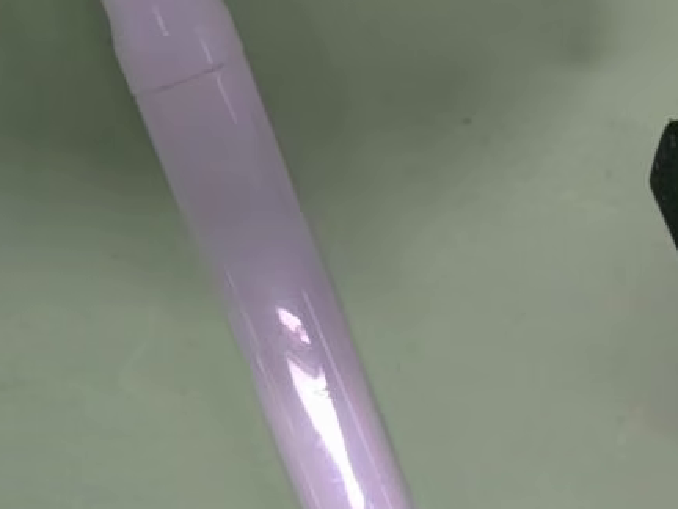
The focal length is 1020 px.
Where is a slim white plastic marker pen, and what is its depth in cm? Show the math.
Pixel: (168, 14)
Endpoints: (216, 280), (313, 241)
Size in the image = √((313 − 216)² + (280 − 241)²) = 105 px
Real size ≈ 1.4 cm
Distance = focal length × real size ÷ size in the image = 1020 × 1.4 ÷ 105 = 13.6 cm
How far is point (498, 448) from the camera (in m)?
0.16
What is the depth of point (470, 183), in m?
0.15
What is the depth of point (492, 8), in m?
0.14
